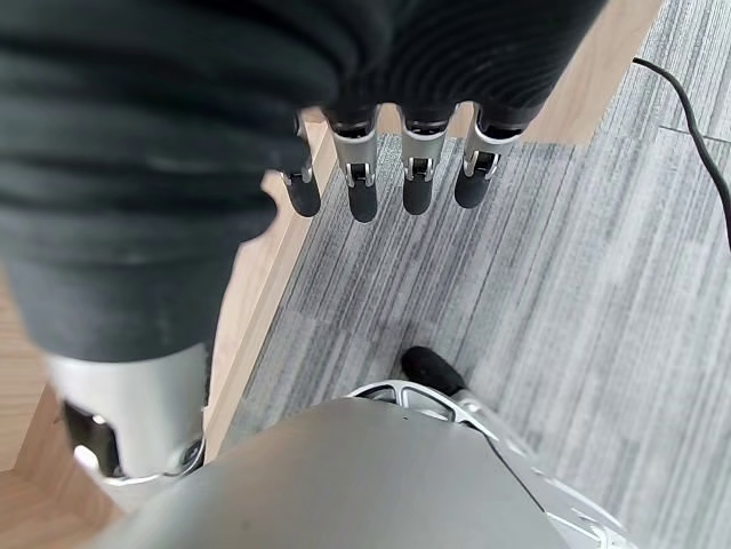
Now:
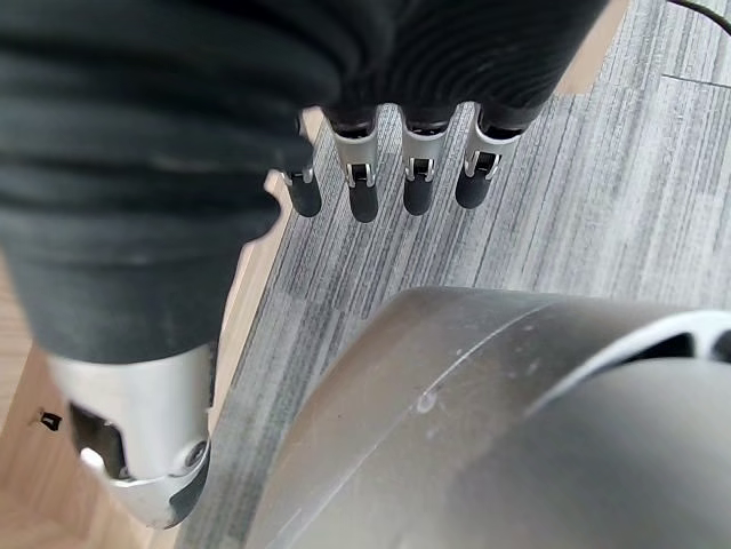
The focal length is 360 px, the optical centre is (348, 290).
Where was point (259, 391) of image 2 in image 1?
[268, 402]
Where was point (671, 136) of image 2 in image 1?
[664, 186]
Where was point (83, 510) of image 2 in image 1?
[102, 505]
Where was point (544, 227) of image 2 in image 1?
[540, 264]
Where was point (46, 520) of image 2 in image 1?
[68, 513]
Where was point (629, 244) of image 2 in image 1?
[619, 285]
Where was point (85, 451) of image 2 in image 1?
on the gripper
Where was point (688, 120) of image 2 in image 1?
[681, 171]
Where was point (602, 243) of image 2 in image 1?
[593, 283]
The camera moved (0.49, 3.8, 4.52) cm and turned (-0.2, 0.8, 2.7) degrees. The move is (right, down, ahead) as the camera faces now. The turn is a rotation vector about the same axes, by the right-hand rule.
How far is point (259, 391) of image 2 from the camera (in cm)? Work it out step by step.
In image 1: (268, 402)
Lens distortion: small
Without the rotation = (268, 402) rotated by (0.2, -0.8, -2.7) degrees = (268, 405)
Shift in y = 405 - 391 = 14 px
Pixels from centre = 405 - 290 = 115 px
Depth = (focal length × move down - pixels from centre × move ahead) / shift = (360 × 3.8 - 115 × 4.52) / 14 = (1368 - 519.8) / 14 = 848.2 / 14 = 60.6 cm
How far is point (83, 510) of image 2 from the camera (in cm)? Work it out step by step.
In image 1: (102, 505)
Lens distortion: small
Without the rotation = (102, 505) rotated by (0.2, -0.8, -2.7) degrees = (106, 517)
Shift in x = 106 - 83 = 23 px
Pixels from centre = 106 - 348 = -242 px
Depth = (focal length × move right - pixels from centre × move ahead) / shift = (360 × 0.49 - (-242) × 4.52) / 23 = (176.4 - (-1093.84)) / 23 = 1270.24 / 23 = 55.2 cm
